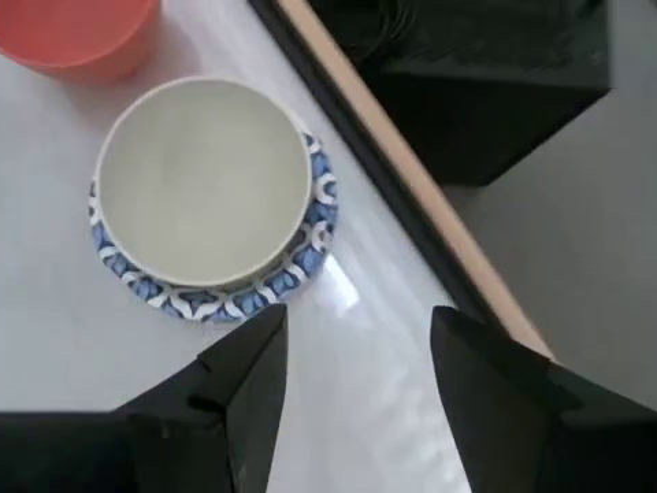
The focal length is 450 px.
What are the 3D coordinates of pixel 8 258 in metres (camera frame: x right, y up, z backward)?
(-0.289, -0.011, -0.389)

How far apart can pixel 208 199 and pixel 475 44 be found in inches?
21.46

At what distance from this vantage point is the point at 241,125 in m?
0.345

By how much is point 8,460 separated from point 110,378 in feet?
1.266

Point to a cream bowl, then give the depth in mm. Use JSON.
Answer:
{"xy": [203, 178], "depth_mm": 374}

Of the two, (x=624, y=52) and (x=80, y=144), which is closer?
(x=80, y=144)

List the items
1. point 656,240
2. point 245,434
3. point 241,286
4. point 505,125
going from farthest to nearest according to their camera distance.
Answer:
point 656,240
point 505,125
point 241,286
point 245,434

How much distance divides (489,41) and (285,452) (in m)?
0.667

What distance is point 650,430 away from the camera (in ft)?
0.146

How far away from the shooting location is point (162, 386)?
6.5 cm

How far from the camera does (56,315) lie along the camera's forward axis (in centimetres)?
38.0

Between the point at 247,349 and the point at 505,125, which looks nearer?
the point at 247,349

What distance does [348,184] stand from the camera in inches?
15.72

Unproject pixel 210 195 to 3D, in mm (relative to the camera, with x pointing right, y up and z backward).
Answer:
(-102, 44, -378)

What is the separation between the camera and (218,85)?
1.058 ft

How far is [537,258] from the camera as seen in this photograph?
124.3 cm

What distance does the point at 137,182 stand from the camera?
333mm

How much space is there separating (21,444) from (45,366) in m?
0.412
